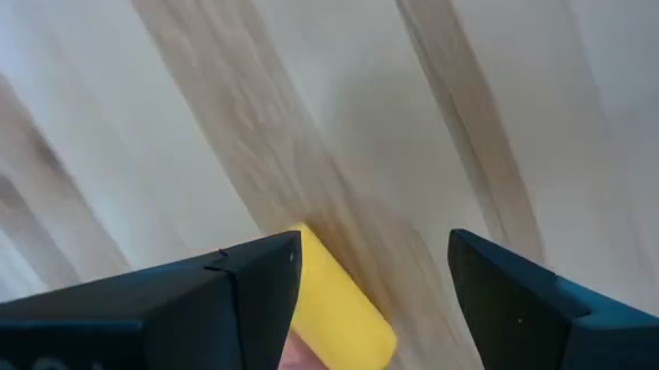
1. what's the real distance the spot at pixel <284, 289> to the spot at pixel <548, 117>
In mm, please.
It comes to 91 mm.
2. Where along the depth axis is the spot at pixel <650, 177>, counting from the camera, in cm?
The spot at pixel <650, 177> sits about 10.4 cm away.
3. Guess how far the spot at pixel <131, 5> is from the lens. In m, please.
Close to 0.139 m.
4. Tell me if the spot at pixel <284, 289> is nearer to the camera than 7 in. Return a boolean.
True
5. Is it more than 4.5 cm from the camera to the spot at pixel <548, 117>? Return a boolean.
True
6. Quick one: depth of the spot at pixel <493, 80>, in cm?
That's 10.9 cm.
